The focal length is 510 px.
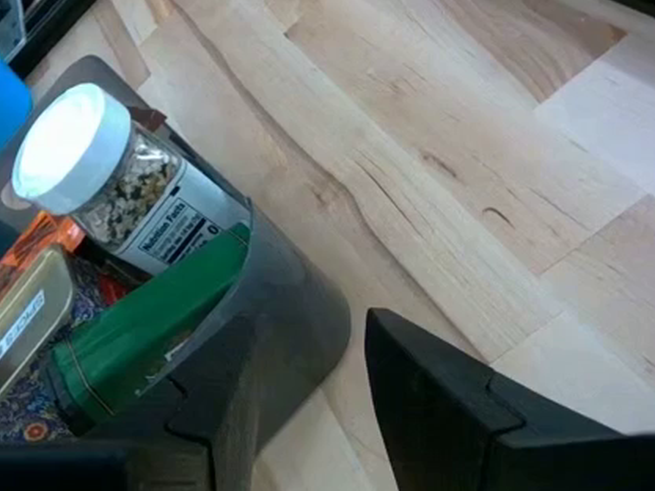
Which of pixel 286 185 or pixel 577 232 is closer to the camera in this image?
pixel 577 232

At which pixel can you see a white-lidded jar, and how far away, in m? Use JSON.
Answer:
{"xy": [95, 159], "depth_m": 0.153}

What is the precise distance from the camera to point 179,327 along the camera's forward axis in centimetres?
15.0

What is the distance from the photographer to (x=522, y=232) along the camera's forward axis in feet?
0.622

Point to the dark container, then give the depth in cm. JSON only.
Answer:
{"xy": [277, 311], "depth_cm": 15.8}

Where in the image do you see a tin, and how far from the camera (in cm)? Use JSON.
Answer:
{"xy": [10, 341], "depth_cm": 17.1}

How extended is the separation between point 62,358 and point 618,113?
20.6cm

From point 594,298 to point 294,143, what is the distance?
0.158 m

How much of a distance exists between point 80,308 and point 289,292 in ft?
0.224

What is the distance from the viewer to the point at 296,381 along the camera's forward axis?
18.7cm

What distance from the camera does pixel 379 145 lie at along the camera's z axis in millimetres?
239

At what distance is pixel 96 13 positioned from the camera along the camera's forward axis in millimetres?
496

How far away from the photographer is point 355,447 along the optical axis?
183mm

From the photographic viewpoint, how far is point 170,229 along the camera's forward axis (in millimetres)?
179

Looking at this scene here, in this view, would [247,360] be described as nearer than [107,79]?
Yes

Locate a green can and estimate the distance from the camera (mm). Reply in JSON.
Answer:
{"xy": [151, 341], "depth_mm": 147}

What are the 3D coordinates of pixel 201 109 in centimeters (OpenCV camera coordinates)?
(-8.2, -8.9, 32.5)

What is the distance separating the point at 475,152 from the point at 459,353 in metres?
0.145

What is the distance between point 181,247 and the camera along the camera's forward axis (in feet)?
0.610

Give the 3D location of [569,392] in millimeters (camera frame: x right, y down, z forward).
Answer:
(73, 45, 161)

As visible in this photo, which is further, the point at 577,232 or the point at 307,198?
the point at 307,198
